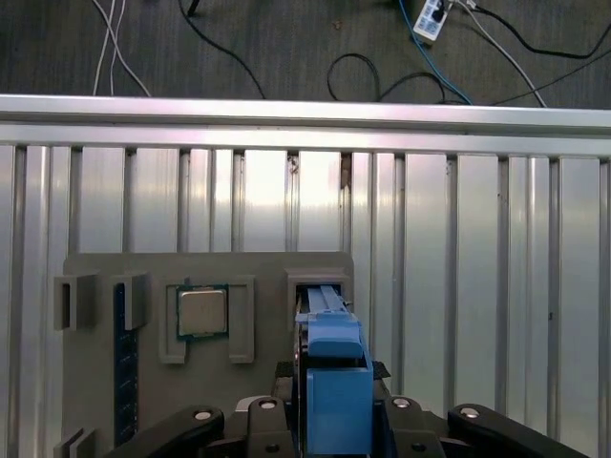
foreground pick, the blue memory module near 119,382 vs the spot at 509,362 = the blue memory module near 119,382
true distance the spot at 92,76 to the spot at 196,246 = 112 cm
3D distance between the grey holder near 258,267 and the blue memory module near 119,382 = 12 cm
depth reading for the square silver chip near 202,312 = 26 cm
